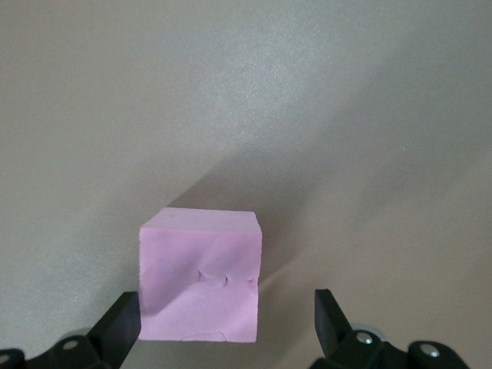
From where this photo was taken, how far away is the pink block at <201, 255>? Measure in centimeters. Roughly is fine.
15 cm
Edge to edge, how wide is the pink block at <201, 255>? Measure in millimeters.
60 mm
